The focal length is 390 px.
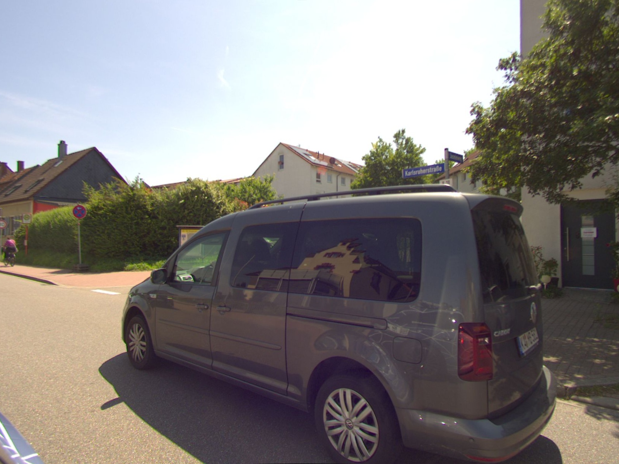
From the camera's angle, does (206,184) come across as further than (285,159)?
No

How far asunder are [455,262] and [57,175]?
123 ft

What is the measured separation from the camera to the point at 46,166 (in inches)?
1520

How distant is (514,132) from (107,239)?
55.6ft

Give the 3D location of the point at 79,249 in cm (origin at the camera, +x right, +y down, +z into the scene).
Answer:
(-1183, 88, 1972)

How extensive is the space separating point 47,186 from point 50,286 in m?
22.4

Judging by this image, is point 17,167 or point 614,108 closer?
point 614,108

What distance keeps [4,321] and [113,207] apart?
39.3ft

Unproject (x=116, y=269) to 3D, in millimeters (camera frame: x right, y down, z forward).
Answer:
(-8428, 1594, 16715)

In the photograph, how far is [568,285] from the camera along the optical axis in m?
2.88

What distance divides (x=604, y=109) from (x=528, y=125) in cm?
246

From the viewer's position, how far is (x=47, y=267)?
1999cm

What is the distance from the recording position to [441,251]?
2.14m

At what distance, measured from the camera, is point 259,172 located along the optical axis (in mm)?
54658

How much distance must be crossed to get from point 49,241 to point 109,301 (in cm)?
1651

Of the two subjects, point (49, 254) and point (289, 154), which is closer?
point (49, 254)

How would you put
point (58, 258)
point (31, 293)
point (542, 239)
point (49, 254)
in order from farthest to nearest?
point (49, 254), point (58, 258), point (31, 293), point (542, 239)

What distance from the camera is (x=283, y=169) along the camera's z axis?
51.6 m

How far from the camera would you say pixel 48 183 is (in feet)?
103

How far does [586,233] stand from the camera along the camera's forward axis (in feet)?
5.94

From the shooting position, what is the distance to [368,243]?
2.45 meters

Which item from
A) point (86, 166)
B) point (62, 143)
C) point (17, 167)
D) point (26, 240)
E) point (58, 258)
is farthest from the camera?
point (17, 167)

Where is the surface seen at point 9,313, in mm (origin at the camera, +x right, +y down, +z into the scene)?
(-6119, 1615, 7796)
